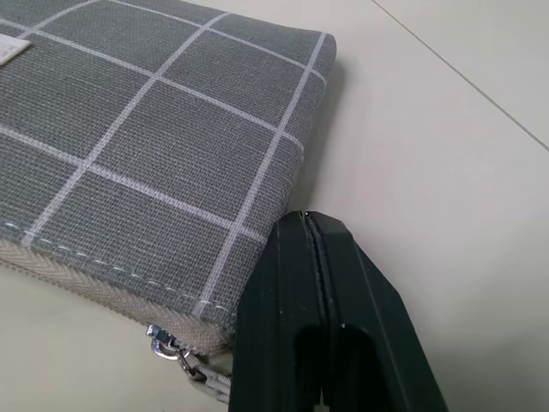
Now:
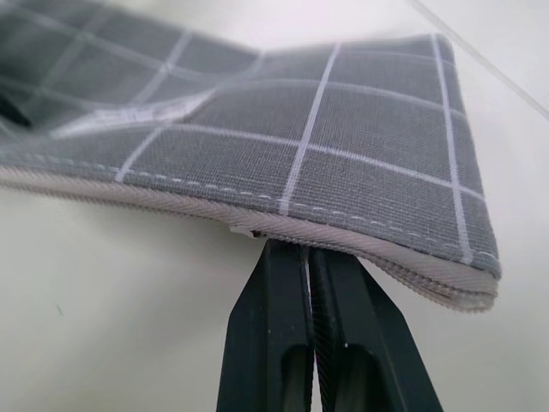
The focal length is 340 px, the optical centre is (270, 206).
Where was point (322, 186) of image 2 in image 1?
moved
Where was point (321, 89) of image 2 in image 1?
moved
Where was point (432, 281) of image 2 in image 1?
on the gripper
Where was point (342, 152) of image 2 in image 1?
moved
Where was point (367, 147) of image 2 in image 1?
moved
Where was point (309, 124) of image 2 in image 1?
moved
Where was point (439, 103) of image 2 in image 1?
moved
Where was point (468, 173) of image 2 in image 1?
moved
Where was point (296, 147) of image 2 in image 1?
moved
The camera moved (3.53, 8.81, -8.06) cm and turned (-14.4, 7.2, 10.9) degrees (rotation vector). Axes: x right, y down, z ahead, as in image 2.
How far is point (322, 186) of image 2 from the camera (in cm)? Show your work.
Same point in image 1: it moved, so can't triangulate
Estimated depth ≈ 7.4 cm
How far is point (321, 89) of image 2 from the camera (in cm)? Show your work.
Same point in image 1: it moved, so can't triangulate
Estimated depth ≈ 10.7 cm
